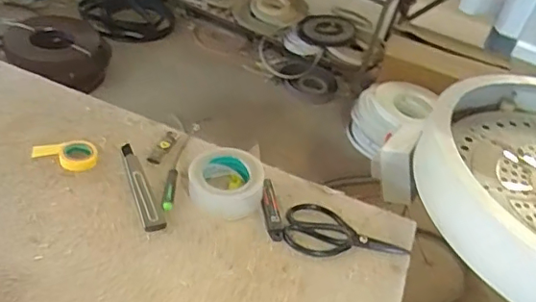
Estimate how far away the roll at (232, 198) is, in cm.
83.7
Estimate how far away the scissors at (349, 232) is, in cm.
81.6
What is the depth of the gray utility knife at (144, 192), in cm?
82.7
